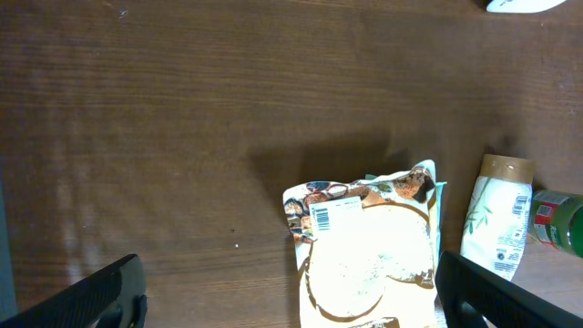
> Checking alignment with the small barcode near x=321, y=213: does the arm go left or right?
right
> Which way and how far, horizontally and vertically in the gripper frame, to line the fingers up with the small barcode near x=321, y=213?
28 mm to the right / 90 mm down
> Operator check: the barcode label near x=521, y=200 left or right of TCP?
right
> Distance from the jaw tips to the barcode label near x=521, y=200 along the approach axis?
roughly 191 mm
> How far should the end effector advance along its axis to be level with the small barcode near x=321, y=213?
roughly 160 mm
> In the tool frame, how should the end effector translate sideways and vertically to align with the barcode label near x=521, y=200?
243 mm to the right / 96 mm down
